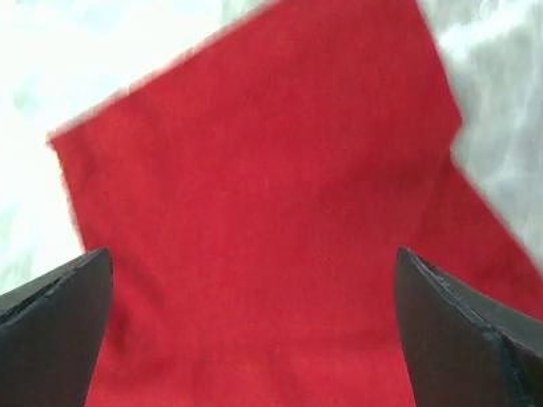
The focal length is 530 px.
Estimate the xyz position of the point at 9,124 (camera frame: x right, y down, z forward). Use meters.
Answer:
(-0.134, -0.040, 0.265)

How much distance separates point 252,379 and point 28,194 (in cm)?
15.1

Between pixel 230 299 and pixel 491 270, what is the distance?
0.419 feet

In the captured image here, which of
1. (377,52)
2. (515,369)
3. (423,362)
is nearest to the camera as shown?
(515,369)

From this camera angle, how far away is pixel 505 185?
244mm

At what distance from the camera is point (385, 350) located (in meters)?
0.26

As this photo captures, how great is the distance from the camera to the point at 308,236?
256 millimetres

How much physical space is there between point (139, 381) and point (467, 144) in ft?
0.68

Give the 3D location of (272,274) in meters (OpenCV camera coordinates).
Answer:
(0.000, 0.035, 0.261)

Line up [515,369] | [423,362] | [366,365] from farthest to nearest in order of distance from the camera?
[366,365]
[423,362]
[515,369]

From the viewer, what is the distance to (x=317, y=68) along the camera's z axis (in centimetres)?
24.1

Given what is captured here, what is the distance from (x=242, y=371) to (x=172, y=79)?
152 millimetres

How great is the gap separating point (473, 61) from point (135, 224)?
180 mm

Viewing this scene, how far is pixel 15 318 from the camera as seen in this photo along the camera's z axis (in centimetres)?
9.4

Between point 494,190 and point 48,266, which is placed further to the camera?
point 48,266

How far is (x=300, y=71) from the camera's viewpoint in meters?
0.24

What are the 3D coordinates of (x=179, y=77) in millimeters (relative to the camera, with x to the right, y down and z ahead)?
(-45, -61, 251)

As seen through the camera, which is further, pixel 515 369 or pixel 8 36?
pixel 8 36

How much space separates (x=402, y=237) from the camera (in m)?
0.25

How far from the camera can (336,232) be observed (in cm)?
25.4

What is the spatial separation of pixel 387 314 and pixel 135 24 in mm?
187

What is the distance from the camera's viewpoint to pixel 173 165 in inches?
10.16

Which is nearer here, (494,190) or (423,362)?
(423,362)
